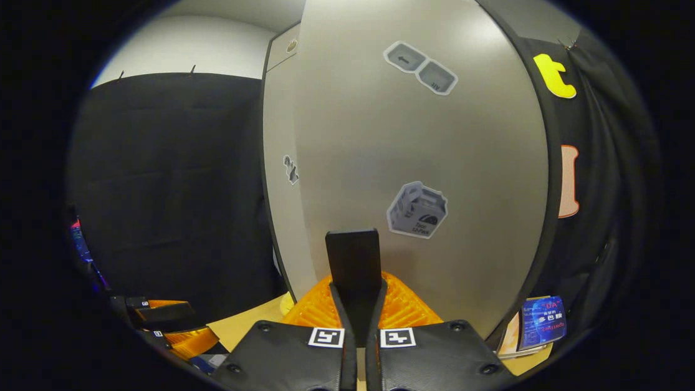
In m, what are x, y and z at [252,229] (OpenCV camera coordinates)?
(-0.412, 0.170, 0.789)

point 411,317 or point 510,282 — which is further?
point 510,282

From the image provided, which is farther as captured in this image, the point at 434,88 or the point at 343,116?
the point at 343,116

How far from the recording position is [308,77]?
0.142m

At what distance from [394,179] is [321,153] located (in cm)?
6.0

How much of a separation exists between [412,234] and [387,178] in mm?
48

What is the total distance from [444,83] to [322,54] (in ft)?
0.350

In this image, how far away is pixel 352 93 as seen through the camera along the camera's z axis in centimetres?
13.0

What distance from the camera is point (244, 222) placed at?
756 millimetres

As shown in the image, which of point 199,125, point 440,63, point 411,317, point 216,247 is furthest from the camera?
point 216,247

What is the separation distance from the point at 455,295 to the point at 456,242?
58 mm

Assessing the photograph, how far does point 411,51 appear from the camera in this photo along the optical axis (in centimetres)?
10.5

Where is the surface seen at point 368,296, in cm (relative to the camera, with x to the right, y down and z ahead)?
(1.2, 7.1, 11.0)

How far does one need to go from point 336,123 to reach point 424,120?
0.063 meters

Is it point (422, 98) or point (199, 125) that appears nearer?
point (422, 98)

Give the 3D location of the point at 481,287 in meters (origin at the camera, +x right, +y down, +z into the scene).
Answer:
(0.107, 0.088, 0.120)

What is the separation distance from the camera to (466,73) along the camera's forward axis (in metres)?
0.096

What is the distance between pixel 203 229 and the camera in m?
0.628

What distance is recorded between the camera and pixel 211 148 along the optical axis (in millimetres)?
607

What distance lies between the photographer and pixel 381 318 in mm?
79

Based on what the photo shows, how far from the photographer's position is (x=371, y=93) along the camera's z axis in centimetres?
12.5

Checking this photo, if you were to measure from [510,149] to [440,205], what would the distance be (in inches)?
2.65

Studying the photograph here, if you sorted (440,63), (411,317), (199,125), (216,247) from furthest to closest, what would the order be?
(216,247) → (199,125) → (440,63) → (411,317)
